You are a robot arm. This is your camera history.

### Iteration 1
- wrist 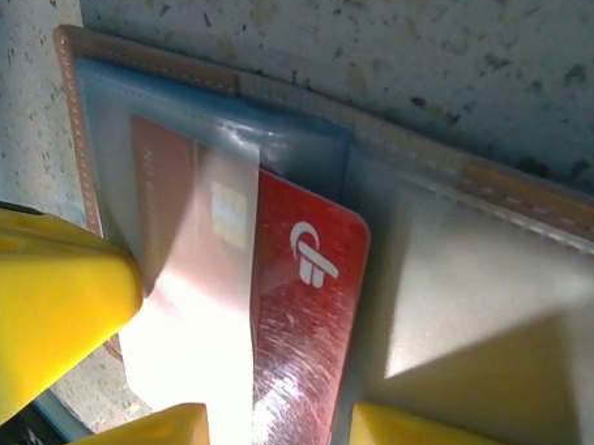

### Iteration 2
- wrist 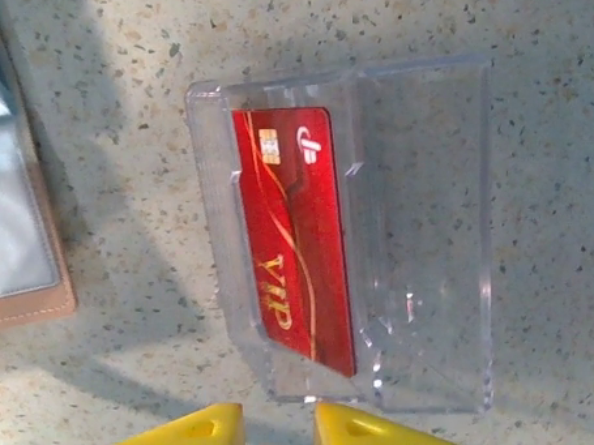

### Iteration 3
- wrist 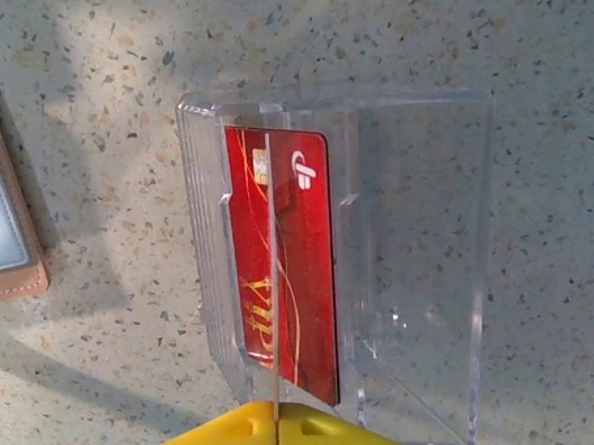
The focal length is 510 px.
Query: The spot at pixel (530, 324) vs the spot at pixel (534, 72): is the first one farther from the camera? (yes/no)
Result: Yes.
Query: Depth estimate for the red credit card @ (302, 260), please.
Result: 15.0 cm.
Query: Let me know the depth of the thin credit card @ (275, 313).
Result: 15.9 cm.
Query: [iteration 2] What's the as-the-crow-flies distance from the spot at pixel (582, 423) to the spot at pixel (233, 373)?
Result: 16.0 cm.
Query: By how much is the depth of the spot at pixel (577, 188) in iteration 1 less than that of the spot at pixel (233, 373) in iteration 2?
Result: 15.6 cm.
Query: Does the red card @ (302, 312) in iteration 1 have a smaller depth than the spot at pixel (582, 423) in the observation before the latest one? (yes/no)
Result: Yes.
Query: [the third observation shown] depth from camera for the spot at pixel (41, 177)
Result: 18.1 cm.
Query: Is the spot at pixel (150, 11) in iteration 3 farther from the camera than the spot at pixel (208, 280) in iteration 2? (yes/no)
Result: No.
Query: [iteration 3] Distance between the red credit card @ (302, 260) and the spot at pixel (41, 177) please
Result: 10.3 cm.
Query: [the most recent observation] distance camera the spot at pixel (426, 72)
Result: 17.8 cm.
